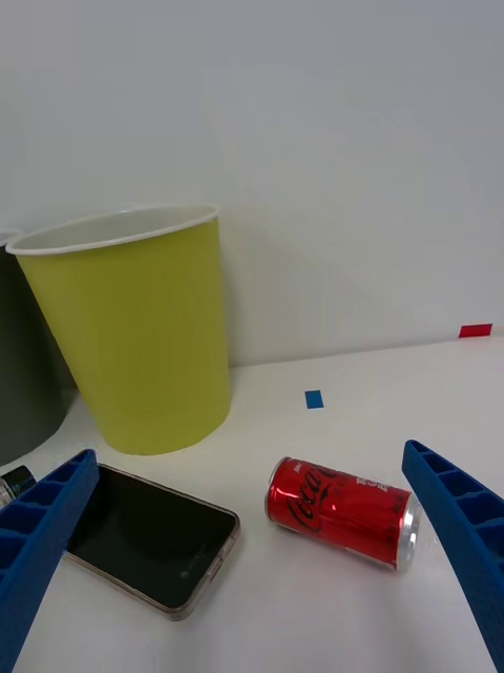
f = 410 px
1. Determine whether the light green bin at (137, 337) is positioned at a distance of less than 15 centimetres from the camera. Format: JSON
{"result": false}
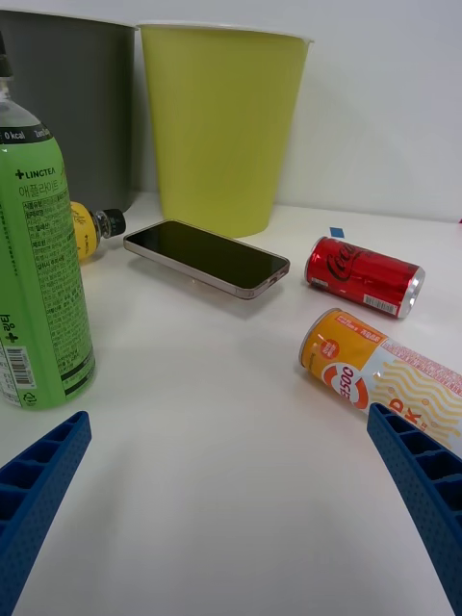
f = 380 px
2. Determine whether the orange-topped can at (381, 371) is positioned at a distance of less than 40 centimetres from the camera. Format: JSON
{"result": true}
